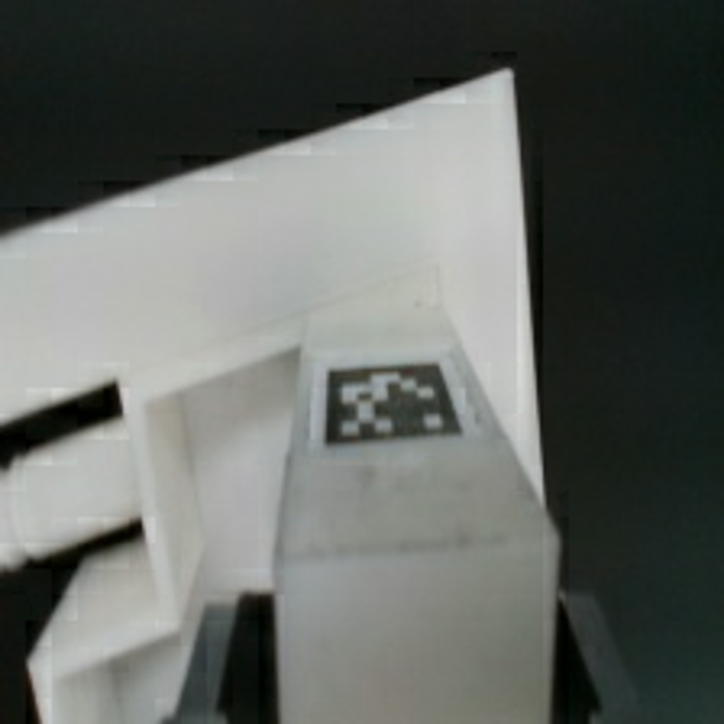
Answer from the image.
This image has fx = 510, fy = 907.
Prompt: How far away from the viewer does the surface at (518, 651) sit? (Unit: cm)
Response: Somewhere near 6.2 cm.

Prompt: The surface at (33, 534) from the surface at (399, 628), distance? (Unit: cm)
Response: approx 10.8 cm

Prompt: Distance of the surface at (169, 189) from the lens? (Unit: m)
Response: 0.111 m, roughly.

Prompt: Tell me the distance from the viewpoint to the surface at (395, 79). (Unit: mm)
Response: Looks like 138 mm.

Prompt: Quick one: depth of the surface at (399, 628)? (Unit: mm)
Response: 60 mm from the camera.

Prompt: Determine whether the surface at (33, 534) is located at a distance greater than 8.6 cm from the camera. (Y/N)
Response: Y

